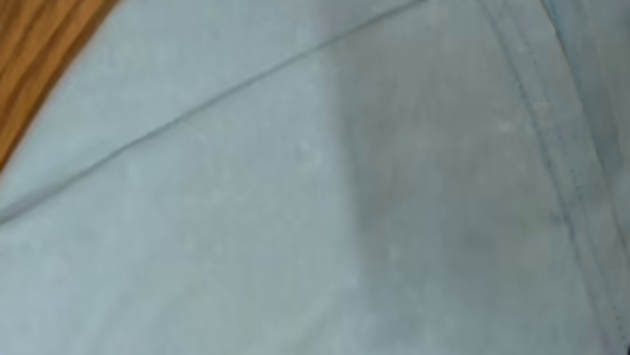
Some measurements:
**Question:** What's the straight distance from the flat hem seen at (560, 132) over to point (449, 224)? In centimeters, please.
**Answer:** 4.8 cm

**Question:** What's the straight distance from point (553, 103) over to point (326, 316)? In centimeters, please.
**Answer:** 11.2 cm

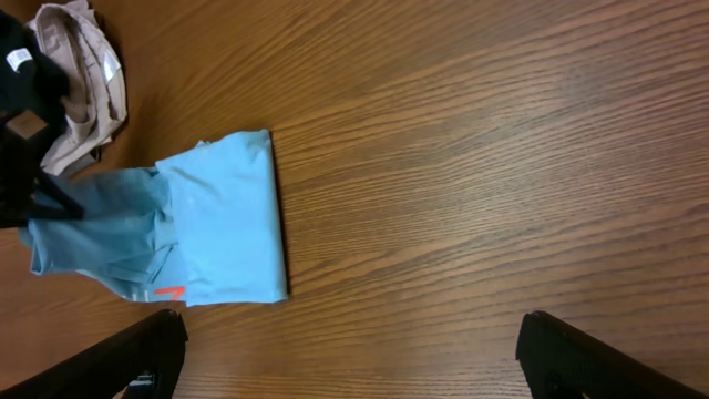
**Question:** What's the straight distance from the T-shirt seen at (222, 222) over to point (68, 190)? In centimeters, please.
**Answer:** 17.8 cm

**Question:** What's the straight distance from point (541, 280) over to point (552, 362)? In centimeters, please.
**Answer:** 23.7 cm

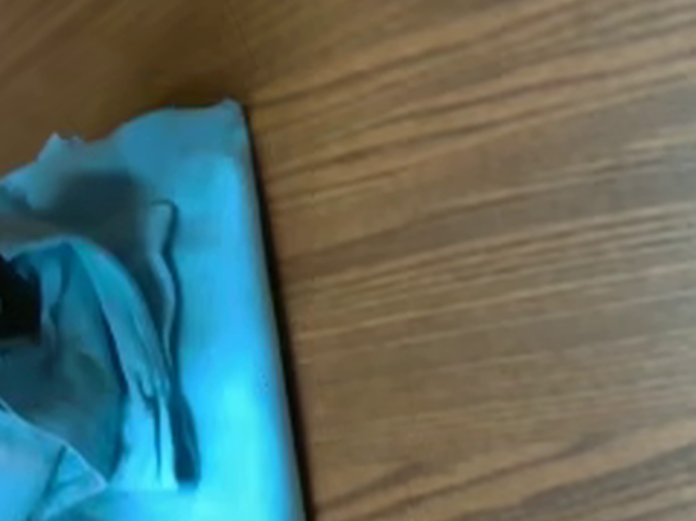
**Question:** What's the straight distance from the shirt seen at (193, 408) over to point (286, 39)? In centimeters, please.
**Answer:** 15.8 cm

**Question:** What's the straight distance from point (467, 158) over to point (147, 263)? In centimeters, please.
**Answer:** 14.4 cm

